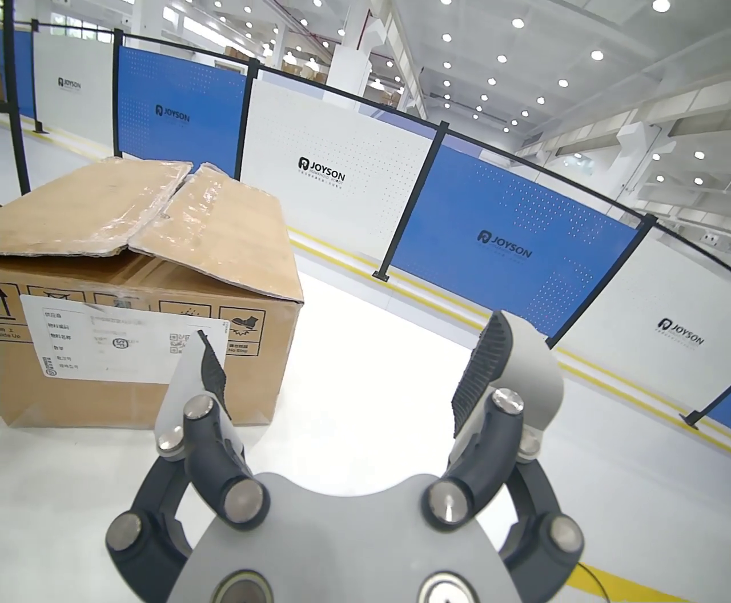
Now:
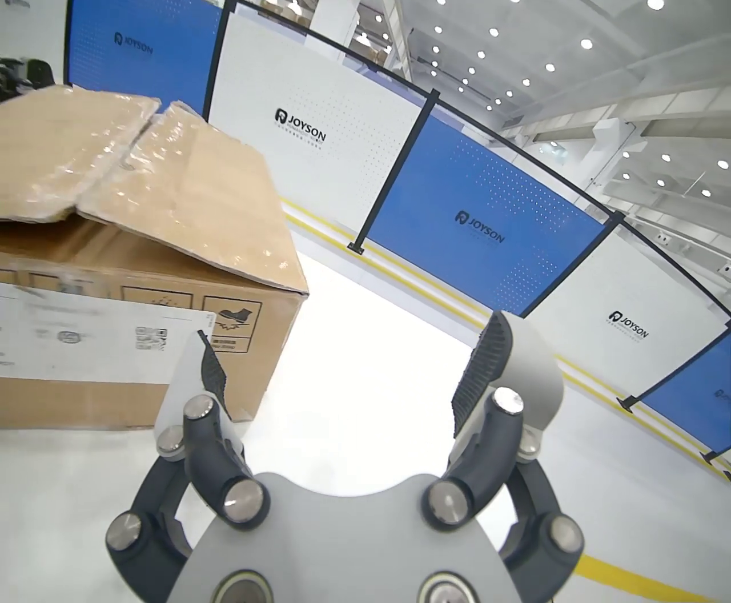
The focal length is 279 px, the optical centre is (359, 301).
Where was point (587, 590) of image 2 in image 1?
out of view
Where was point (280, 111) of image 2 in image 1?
[302, 159]
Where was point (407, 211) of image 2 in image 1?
[429, 236]
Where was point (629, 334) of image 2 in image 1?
[683, 342]
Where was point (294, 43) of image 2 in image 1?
[312, 98]
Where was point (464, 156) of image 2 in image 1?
[479, 178]
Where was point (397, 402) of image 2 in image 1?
[407, 410]
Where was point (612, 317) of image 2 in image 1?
[661, 325]
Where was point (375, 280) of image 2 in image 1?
[402, 305]
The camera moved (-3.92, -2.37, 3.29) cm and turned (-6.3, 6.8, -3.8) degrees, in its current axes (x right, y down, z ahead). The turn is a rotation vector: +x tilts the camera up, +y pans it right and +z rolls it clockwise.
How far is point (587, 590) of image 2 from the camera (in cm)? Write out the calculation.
In image 1: out of view, so can't triangulate
Depth by eye ≈ 90.8 cm
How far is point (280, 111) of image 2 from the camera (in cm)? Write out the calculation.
In image 1: (302, 159)
Lens distortion: too large to triangulate
Depth by eye ≈ 195.8 cm
